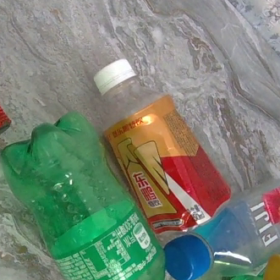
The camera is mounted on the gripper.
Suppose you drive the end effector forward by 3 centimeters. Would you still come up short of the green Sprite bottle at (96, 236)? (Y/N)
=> Y
